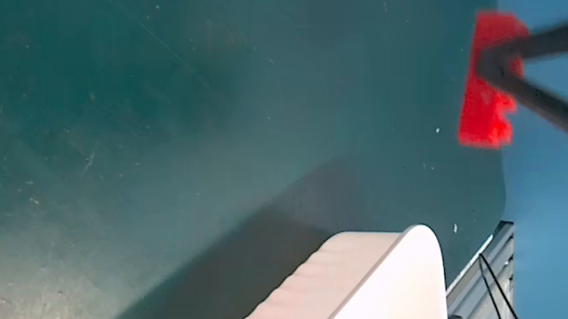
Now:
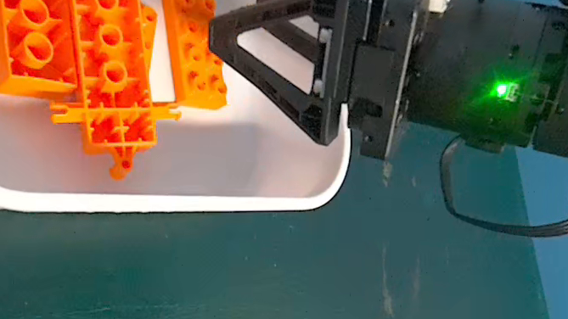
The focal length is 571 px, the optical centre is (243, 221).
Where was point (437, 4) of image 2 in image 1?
moved
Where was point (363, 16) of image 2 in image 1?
moved
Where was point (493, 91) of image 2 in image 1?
moved
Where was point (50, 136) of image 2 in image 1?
out of view
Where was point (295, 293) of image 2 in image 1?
out of view
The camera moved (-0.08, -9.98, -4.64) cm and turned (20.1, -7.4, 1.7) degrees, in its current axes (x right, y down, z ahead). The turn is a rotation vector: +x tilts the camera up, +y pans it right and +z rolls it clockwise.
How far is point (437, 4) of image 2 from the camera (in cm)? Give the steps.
Match in image 1: it moved, so can't triangulate
Depth ≈ 23.2 cm
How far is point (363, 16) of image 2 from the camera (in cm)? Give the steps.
Match in image 1: it moved, so can't triangulate
Depth ≈ 22.3 cm
